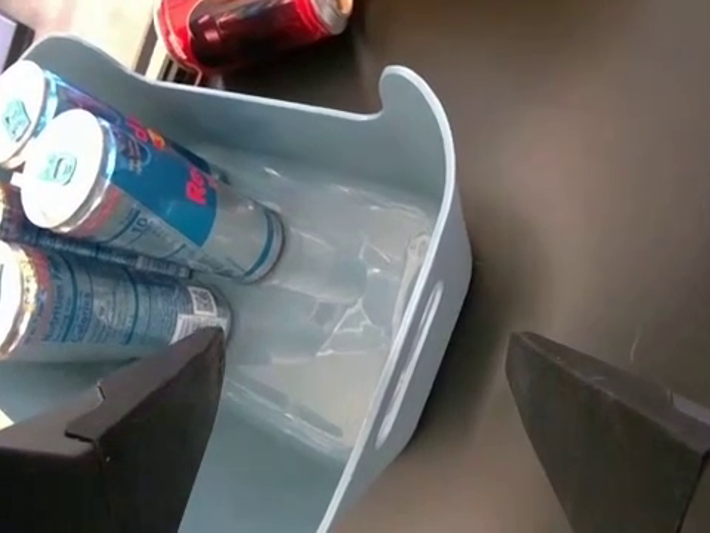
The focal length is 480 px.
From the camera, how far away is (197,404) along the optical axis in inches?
3.44

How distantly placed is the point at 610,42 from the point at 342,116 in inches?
5.76

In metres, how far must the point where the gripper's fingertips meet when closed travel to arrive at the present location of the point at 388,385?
0.035

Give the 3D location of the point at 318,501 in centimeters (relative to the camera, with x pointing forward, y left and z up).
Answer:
(23.4, 1.8, -11.6)

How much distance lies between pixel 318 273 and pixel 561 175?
142mm

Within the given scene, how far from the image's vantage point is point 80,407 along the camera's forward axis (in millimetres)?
65

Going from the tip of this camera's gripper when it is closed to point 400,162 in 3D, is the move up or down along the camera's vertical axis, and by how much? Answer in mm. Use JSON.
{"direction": "up", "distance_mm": 71}

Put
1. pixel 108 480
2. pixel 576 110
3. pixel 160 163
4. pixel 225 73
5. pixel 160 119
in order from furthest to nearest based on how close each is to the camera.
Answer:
pixel 225 73 → pixel 160 119 → pixel 576 110 → pixel 160 163 → pixel 108 480

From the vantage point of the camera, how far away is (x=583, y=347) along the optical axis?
0.229m

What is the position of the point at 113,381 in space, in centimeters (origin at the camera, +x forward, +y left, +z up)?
(7.4, 3.9, -1.8)

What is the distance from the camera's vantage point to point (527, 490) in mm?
227

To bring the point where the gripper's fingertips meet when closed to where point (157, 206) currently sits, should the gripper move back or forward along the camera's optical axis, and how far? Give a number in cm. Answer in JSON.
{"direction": "forward", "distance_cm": 10.3}

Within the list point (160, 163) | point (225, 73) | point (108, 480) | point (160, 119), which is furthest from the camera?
point (225, 73)

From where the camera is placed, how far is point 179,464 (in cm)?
8.0

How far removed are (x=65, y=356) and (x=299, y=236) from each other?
0.145 metres

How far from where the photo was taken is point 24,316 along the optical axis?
0.193 metres

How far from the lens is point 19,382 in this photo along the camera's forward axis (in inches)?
9.11

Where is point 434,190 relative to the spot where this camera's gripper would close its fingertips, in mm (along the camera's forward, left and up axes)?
(137, -37, 59)

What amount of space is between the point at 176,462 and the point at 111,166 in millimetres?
152

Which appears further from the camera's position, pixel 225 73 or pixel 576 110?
pixel 225 73

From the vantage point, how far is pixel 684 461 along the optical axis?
0.064 metres

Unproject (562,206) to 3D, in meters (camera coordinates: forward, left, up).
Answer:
(0.244, -0.102, 0.030)

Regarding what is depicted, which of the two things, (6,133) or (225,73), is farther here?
(225,73)

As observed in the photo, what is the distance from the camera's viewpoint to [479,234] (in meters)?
0.259

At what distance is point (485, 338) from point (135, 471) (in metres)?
0.207

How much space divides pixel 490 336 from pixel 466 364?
19mm
